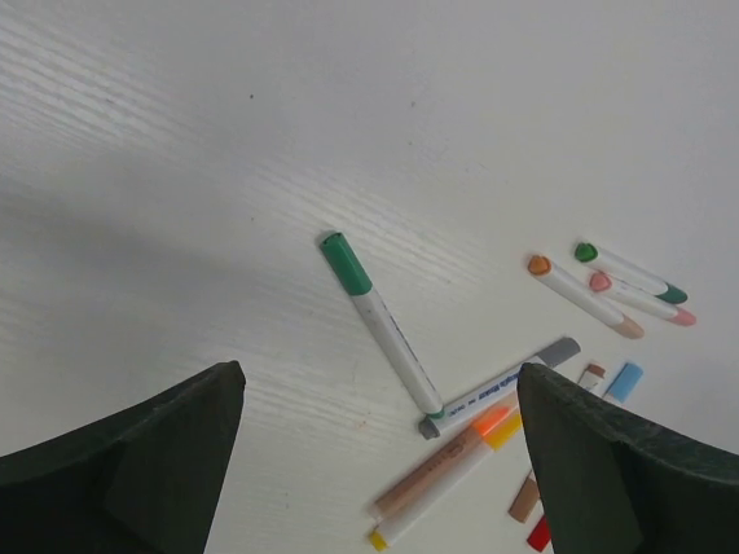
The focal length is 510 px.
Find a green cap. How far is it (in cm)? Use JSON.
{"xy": [337, 249], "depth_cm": 23.5}
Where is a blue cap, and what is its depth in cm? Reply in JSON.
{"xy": [630, 374], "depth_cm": 37.5}
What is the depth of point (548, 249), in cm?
30.8
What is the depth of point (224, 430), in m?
0.137
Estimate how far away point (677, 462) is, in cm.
7.5
